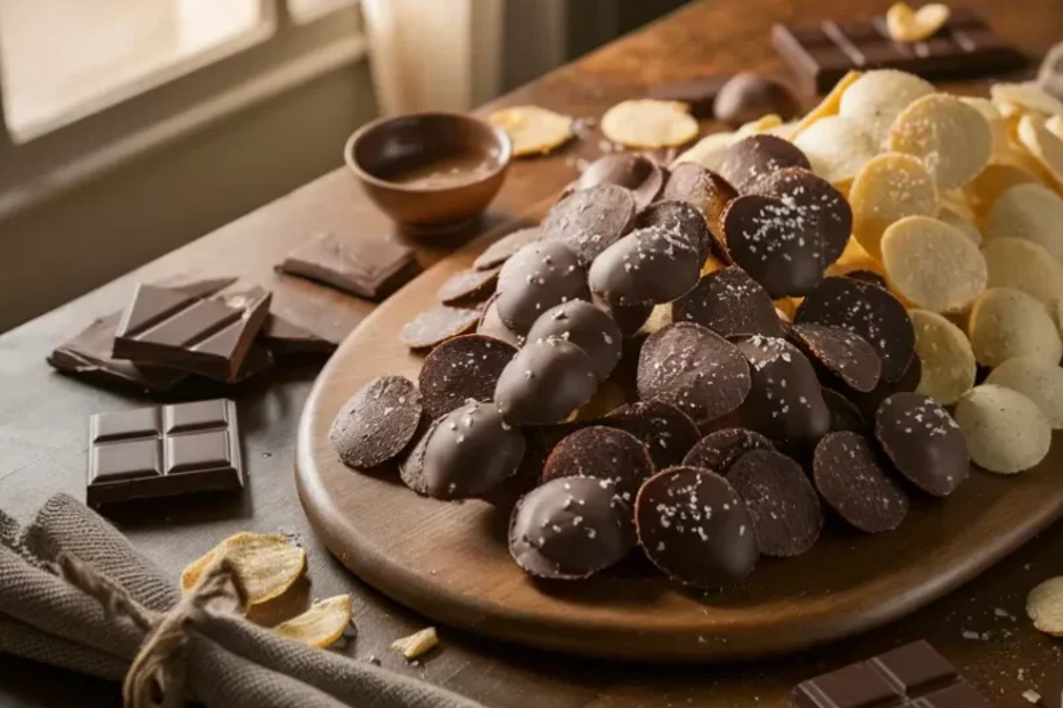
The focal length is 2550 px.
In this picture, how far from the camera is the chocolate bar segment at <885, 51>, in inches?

58.2

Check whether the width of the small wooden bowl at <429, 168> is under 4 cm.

nope

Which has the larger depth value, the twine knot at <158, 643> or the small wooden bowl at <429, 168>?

small wooden bowl

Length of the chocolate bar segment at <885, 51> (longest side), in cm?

14.1

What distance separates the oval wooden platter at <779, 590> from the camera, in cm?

103.3

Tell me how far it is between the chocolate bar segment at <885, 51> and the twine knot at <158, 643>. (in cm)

67.0

